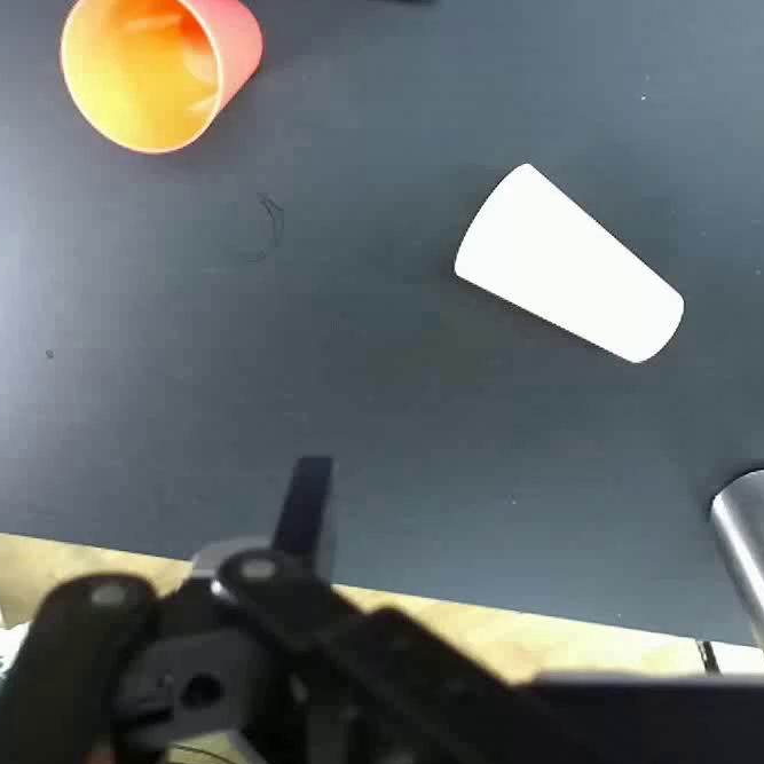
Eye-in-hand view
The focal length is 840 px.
What's the range from the camera to the white cup at (569, 266)? Use inches.

~24.3 inches

More than 8 inches wide: is that true of the white cup at (569, 266)? (Y/N)

N

Where along the depth axis is the orange cup at (231, 33), counting from the camera? Use inches.

~20.1 inches

So how long's the white cup at (569, 266)? Use inches.

~6.6 inches

